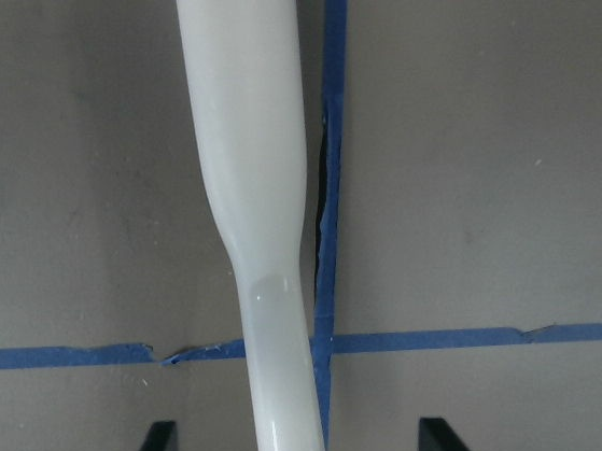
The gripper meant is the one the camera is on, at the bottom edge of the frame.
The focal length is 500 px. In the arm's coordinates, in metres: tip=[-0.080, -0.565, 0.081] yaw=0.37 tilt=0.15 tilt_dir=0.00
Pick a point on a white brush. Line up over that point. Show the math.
White brush: at (239, 42)
Where the gripper would land: (291, 428)
Gap right in the image ≈ -0.013 m
Gap up in the image ≈ 0.127 m
Image right, in the arm's axes = (cos(yaw), sin(yaw)) = (cos(0.37), sin(0.37)) = (0.932, 0.362)
Image up, in the arm's axes = (-sin(yaw), cos(yaw)) = (-0.362, 0.932)
Move = gap right × image right + gap up × image up = -0.013 × (0.932, 0.362) + 0.127 × (-0.362, 0.932) = (-0.058, 0.114) m
New position = tip + move = (-0.080, -0.565) + (-0.058, 0.114) = (-0.138, -0.451) m
Distance to move = √((-0.058)² + 0.114²) = 0.128 m
Lined up already (within 0.02 m)? 0.128 ≥ 0.02, so no
